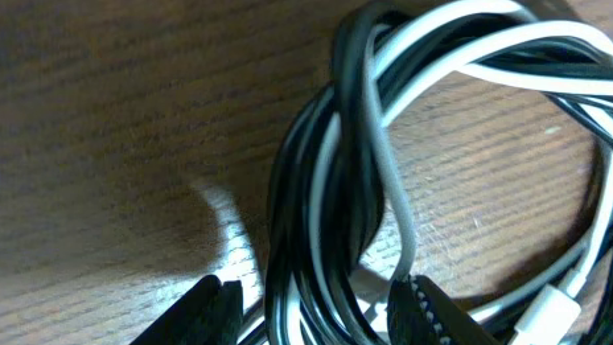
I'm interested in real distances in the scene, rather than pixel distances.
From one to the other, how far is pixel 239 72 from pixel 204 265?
47 millimetres

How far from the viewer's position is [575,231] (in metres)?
0.13

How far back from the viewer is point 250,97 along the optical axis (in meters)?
0.09

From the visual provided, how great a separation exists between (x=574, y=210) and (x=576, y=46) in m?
0.06

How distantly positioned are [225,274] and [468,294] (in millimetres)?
73

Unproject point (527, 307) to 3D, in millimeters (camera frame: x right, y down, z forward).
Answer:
(67, 41, 130)

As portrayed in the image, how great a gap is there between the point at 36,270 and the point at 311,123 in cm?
6.9

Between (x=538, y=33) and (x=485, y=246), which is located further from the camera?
(x=485, y=246)

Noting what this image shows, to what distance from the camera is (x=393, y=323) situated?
9.8cm

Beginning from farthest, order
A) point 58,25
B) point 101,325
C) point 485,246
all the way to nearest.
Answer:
point 485,246, point 101,325, point 58,25

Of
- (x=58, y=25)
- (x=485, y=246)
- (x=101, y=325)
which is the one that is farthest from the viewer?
(x=485, y=246)

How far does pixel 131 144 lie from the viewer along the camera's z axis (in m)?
0.09

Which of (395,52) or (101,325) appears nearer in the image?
(395,52)

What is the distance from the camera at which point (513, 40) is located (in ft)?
0.27

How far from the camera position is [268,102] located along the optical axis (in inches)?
3.73

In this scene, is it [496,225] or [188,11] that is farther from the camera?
[496,225]

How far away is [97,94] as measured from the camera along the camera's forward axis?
3.39 inches

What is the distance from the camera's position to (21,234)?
9.3cm

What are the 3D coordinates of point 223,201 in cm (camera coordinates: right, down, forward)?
(-1.9, 0.7, 10.1)

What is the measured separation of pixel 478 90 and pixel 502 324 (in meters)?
0.07

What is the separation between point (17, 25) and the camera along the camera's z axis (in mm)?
79

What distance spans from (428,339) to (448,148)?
0.166ft

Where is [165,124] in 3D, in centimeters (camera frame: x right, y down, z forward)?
(-3.0, -1.0, 9.1)
